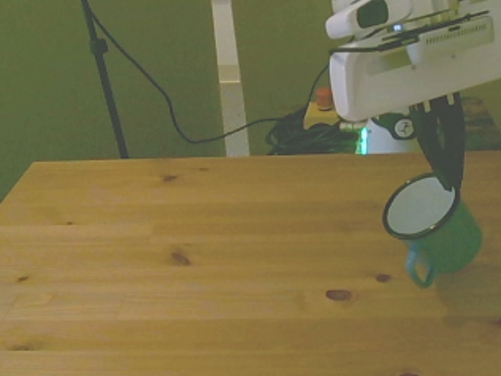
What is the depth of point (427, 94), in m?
0.607
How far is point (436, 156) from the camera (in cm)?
63.5
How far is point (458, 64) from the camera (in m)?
0.611
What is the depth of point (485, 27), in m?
0.616
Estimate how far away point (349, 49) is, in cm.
57.0
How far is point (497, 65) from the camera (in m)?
0.623
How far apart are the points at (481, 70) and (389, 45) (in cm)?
10.6
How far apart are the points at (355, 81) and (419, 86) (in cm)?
6.7
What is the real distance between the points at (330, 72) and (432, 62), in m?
0.099
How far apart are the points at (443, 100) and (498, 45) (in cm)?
7.9
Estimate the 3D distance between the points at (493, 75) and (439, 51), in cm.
6.5
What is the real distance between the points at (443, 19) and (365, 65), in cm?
8.7
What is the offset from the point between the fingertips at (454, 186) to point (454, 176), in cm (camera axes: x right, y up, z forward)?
-0.3, 0.9, -1.4
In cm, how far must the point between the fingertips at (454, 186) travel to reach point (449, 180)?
1.8
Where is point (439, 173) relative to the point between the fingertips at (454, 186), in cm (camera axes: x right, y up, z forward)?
-1.5, 1.3, -0.1
